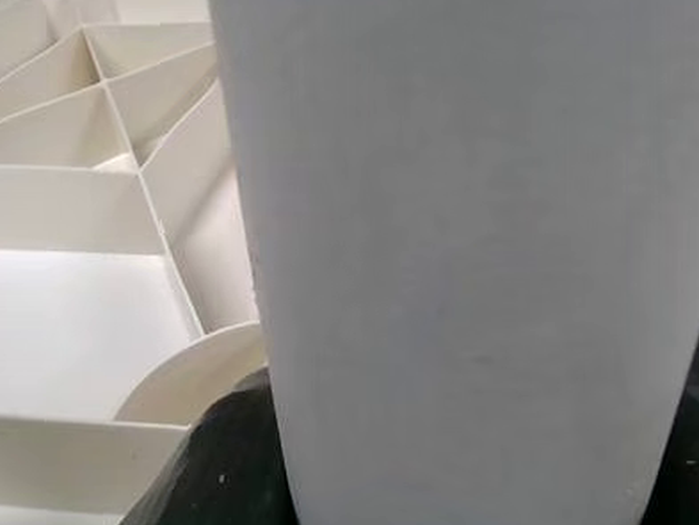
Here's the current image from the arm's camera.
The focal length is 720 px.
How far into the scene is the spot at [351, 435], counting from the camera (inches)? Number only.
2.2
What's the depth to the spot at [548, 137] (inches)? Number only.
1.9
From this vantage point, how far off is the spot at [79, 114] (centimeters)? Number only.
33.1
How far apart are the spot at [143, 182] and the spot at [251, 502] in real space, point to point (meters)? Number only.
0.223
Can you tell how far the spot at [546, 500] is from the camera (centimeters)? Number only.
5.4
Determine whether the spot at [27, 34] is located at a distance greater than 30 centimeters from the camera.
Yes.
